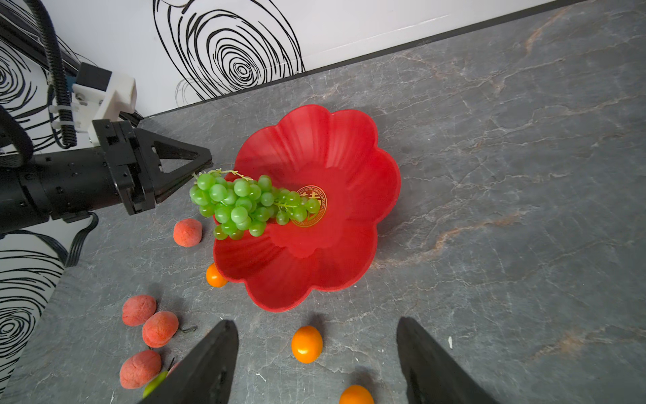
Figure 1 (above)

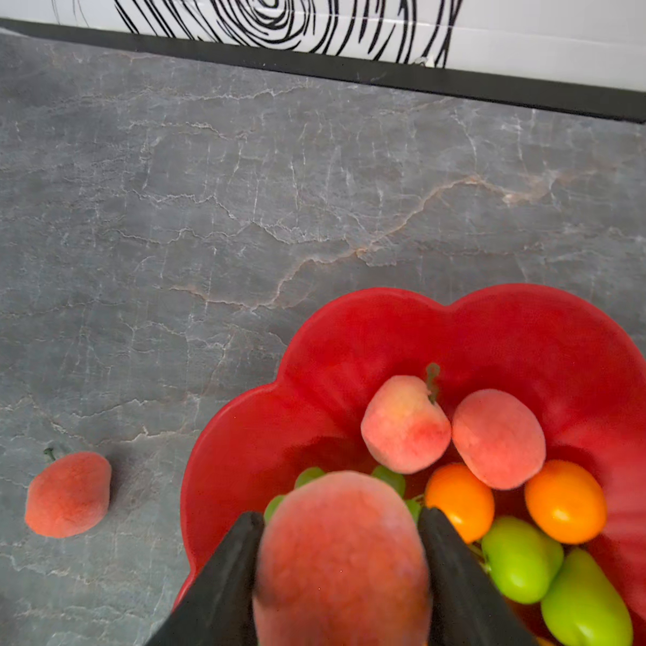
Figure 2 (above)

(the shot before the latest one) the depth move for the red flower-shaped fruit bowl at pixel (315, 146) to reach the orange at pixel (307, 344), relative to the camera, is closer
